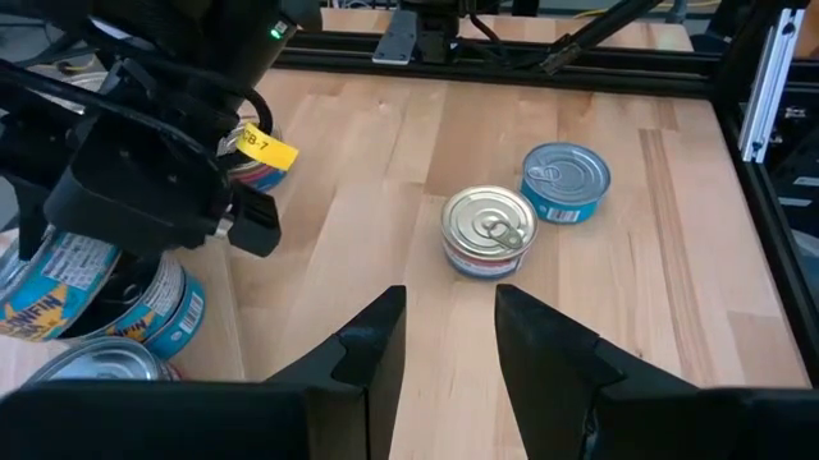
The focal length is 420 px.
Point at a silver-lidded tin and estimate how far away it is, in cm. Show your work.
Pixel: (488, 217)
Endpoints: (443, 231), (536, 231)
Apparent size = 536 - 443 = 93 px
Physical size: about 8.1 cm
Depth = focal length * physical size / apparent size = 420 * 8.1 / 93 = 36.6 cm
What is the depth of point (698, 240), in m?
0.391
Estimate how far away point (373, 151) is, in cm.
48.6
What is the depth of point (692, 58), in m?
0.524
